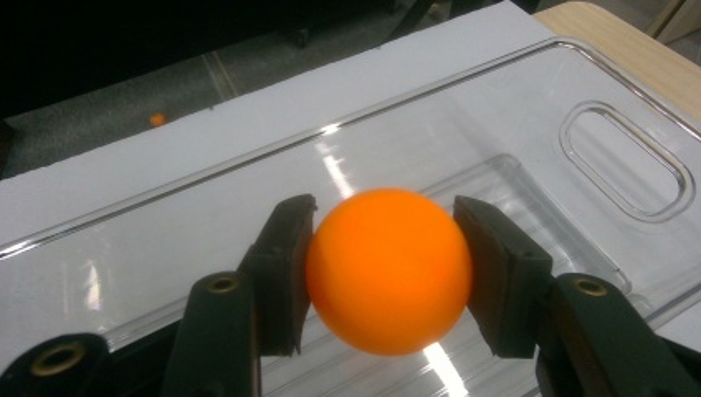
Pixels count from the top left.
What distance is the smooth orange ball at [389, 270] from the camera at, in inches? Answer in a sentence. From the viewpoint of this photo, the smooth orange ball at [389, 270] is 3.0 in away.
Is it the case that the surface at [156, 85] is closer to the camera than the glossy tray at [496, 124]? No.
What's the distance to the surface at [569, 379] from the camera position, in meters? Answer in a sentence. The camera sees the surface at [569, 379] at a depth of 0.061 m.
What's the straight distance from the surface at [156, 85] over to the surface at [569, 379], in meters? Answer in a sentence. The surface at [156, 85] and the surface at [569, 379] sit about 1.386 m from each other.
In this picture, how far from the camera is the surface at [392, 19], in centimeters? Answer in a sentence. Relative to the camera, the surface at [392, 19] sits at a depth of 139.0 cm.
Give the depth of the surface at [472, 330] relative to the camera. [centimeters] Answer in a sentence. The range from the camera to the surface at [472, 330] is 15.8 cm.
